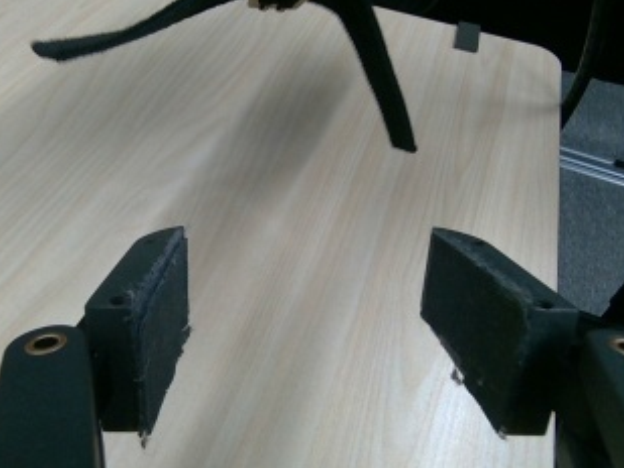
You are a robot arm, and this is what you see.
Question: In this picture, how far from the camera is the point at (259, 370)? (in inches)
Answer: 8.6in

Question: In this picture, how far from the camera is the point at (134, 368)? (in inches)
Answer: 2.8in

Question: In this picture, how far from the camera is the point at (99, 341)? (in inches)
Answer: 2.7in

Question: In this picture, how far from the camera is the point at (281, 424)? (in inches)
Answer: 8.1in

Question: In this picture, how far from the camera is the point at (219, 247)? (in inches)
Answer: 10.1in

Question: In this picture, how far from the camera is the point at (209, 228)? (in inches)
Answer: 10.4in

